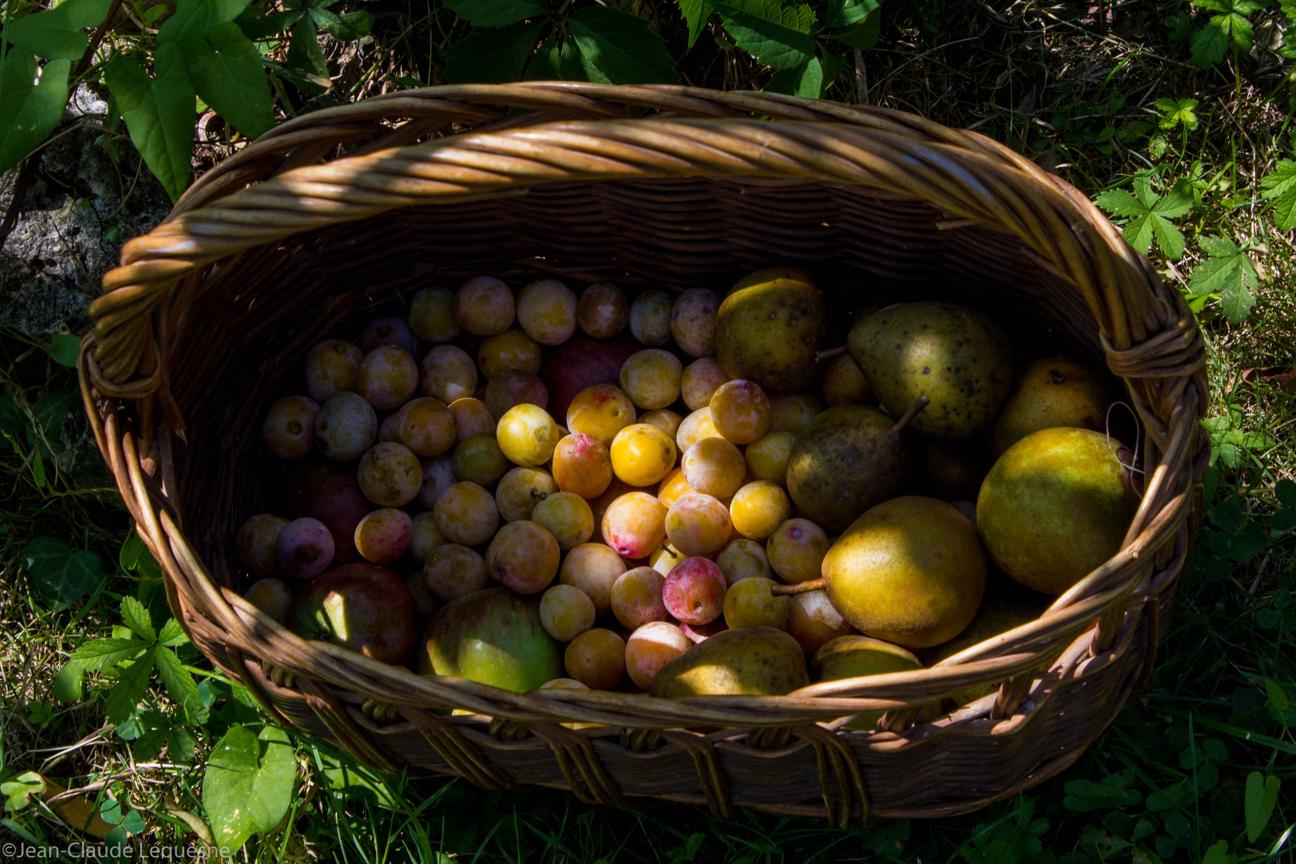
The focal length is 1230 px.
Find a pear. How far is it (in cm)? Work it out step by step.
Location: (936, 365)
Endpoints: (853, 327), (1006, 398)
Size in pixels = sqrt((1006 - 853)**2 + (398 - 327)**2) = 169 px
True size ~ 7.7 cm
Depth = focal length * true size / size in pixels = 1230 * 7.7 / 169 = 56.0 cm
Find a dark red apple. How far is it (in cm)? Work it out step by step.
Location: (358, 612)
Endpoints: (297, 597), (415, 626)
Size in pixels = sqrt((415 - 297)**2 + (626 - 597)**2) = 122 px
True size ~ 5.7 cm
Depth = focal length * true size / size in pixels = 1230 * 5.7 / 122 = 57.5 cm
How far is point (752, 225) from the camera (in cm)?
63.2
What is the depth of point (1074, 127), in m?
0.779
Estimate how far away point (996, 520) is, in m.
0.524
